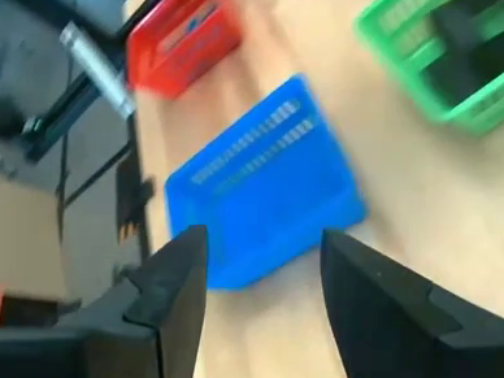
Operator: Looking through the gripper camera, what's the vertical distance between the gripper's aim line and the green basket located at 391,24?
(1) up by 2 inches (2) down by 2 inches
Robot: (1) up by 2 inches
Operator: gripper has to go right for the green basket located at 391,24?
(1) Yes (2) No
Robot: (1) Yes
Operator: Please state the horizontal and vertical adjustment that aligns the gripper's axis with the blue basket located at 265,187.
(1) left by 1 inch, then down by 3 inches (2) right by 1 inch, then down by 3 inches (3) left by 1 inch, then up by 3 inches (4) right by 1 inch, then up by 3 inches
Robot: (2) right by 1 inch, then down by 3 inches
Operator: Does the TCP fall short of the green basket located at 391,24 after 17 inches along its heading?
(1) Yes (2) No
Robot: (2) No
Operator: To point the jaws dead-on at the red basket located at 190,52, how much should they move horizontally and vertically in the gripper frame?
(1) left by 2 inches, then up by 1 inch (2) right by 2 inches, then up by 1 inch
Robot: (1) left by 2 inches, then up by 1 inch
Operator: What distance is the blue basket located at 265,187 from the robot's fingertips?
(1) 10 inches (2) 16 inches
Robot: (1) 10 inches
